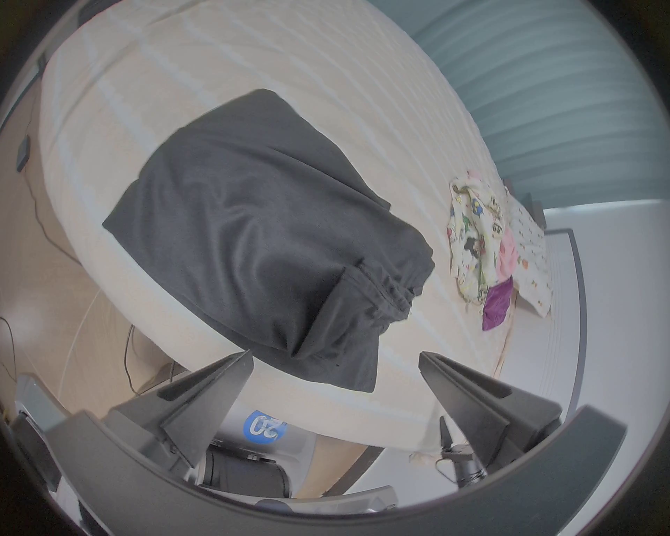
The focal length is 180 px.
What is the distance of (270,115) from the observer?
0.135m

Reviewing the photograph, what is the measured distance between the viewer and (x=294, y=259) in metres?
0.151

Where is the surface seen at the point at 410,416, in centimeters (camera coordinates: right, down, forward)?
(14.4, 28.1, 26.7)

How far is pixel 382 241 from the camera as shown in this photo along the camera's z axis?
0.678ft

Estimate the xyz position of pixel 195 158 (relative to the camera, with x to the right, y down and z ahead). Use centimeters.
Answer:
(-11.4, -9.0, 11.2)

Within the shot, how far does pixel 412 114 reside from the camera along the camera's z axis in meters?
0.304

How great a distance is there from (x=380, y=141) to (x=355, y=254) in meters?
0.194

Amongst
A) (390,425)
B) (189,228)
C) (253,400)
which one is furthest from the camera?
(390,425)

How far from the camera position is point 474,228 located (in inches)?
13.06

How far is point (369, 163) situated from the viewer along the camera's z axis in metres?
0.225

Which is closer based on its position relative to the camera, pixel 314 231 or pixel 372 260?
pixel 314 231

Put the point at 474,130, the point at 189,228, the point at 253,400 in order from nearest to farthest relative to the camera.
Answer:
the point at 189,228, the point at 253,400, the point at 474,130

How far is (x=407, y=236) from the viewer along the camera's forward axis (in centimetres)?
22.4

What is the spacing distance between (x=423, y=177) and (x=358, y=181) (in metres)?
0.196

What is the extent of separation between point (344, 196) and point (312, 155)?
0.165ft

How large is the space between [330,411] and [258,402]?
0.090m

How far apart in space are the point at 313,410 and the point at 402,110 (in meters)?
0.528

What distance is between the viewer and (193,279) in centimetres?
11.2

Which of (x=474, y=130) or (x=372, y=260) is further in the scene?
(x=474, y=130)

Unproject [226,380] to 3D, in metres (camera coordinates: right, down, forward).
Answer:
(-0.048, 0.051, 0.066)

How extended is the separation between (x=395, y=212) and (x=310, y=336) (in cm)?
20.1

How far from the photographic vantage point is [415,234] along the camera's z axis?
22.8cm

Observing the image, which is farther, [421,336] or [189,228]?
[421,336]
